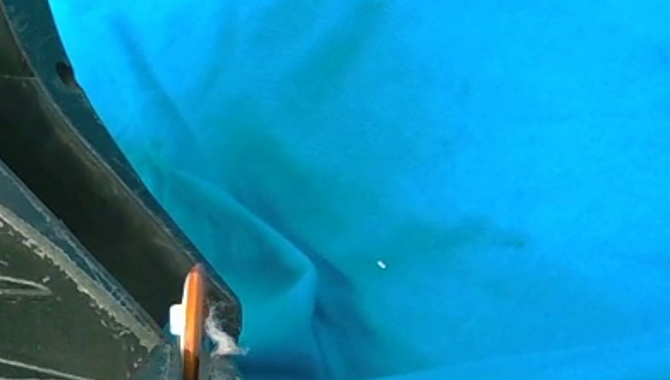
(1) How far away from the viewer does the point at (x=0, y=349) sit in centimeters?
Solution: 15.9
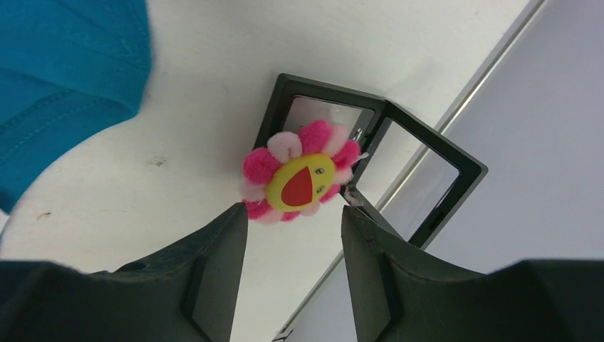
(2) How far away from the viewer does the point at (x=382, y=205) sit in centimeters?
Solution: 28.7
